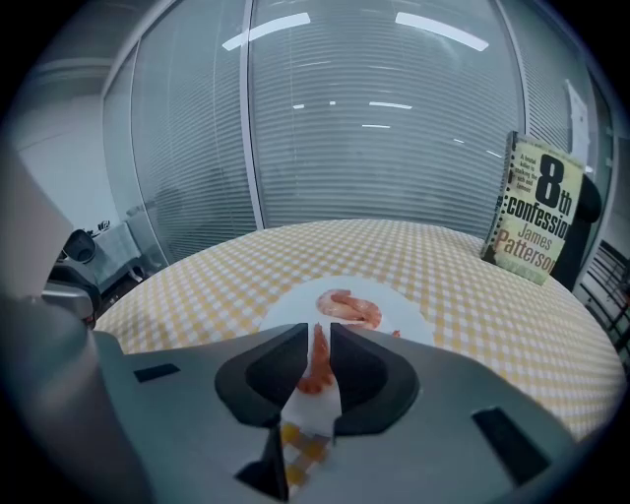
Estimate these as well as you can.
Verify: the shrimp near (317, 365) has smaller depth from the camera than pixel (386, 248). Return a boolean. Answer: true
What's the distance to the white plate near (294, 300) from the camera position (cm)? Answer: 15.6 cm
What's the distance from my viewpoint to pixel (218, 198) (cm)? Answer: 58.4 cm
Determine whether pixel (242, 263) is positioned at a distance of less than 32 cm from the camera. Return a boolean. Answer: true
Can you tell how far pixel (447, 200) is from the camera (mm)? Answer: 406 mm
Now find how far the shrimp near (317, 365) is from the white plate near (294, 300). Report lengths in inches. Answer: 2.7 in
